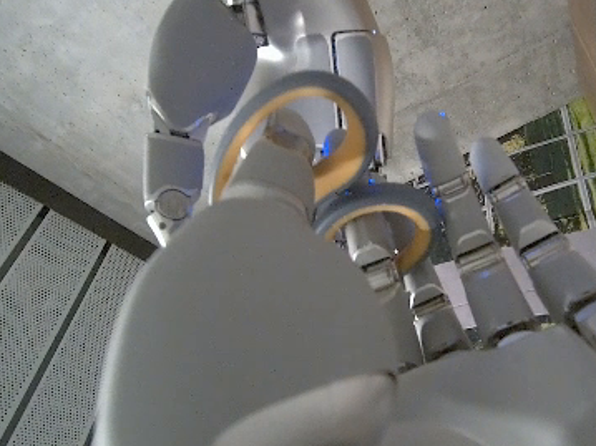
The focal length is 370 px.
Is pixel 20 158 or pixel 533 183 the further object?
pixel 20 158

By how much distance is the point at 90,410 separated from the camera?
131.2 cm

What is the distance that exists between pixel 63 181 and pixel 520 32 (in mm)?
1431

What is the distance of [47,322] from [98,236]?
0.314m

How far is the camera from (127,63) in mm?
1050

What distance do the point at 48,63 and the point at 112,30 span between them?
0.217 m

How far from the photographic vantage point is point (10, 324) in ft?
4.109

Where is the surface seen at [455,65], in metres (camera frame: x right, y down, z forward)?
(0.378, -0.346, 0.851)

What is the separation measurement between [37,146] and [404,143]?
1096mm

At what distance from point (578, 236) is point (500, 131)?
40.0cm

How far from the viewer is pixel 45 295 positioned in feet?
4.384

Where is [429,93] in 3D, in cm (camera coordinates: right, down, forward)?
(33.5, -30.1, 91.4)

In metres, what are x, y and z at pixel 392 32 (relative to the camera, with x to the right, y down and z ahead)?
(0.218, -0.391, 0.838)

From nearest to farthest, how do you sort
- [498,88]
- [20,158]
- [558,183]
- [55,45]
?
[558,183], [498,88], [55,45], [20,158]

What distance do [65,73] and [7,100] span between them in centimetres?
22.0

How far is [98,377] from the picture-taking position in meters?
1.364

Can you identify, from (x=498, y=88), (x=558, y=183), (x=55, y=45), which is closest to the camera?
(x=558, y=183)

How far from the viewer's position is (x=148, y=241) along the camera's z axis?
1.636 metres

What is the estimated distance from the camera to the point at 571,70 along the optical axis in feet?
2.576

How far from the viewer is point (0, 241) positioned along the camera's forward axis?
1307 mm

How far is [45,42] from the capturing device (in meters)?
1.057

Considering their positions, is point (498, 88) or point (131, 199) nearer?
point (498, 88)

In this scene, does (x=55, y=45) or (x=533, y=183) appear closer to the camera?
(x=533, y=183)
